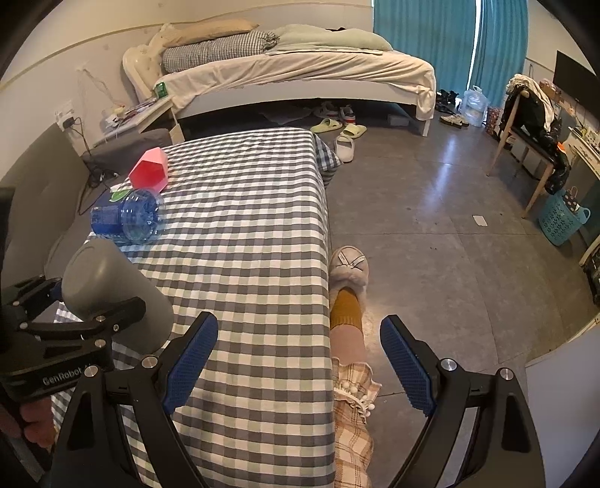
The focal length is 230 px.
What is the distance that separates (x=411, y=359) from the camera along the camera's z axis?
0.073 meters

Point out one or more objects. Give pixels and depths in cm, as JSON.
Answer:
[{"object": "cup", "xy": [112, 285], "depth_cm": 12.1}]

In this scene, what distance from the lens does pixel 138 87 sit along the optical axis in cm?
102.7

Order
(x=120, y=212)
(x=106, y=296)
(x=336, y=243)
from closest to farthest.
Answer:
(x=106, y=296), (x=120, y=212), (x=336, y=243)

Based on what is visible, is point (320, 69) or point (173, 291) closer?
point (173, 291)

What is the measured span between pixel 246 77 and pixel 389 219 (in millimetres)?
1261

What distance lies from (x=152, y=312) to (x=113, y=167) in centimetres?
108.6

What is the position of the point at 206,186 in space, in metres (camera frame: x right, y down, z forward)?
(-0.140, -0.099, 0.319)

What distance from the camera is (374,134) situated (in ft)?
4.687

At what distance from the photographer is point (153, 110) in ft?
3.138

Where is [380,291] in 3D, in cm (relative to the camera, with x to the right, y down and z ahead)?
(27.7, 13.3, 75.1)

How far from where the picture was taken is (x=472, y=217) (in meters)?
0.929

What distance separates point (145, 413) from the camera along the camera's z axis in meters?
0.043

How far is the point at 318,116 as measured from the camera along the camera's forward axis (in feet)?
5.215

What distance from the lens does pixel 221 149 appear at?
386mm

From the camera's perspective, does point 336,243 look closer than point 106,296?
No

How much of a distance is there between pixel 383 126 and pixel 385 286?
136.7cm

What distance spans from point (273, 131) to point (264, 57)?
1.211 m
